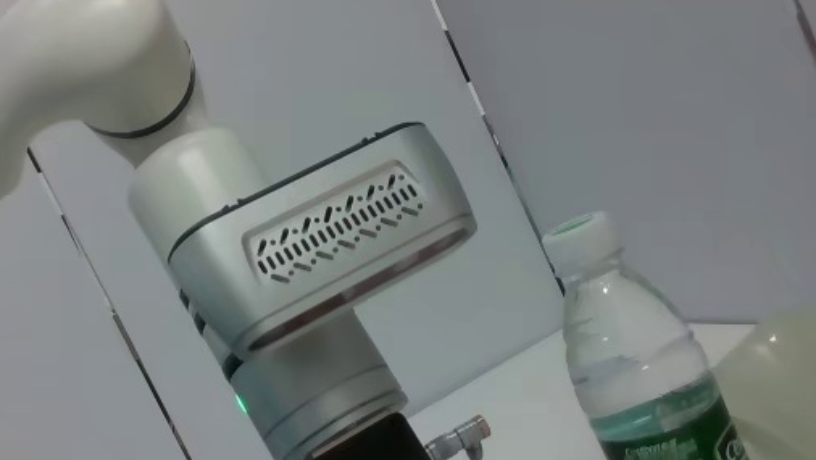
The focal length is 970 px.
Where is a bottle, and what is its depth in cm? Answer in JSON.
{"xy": [652, 443], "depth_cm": 43.2}
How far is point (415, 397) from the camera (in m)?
0.937
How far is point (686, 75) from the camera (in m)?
0.700
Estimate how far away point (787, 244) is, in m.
0.687
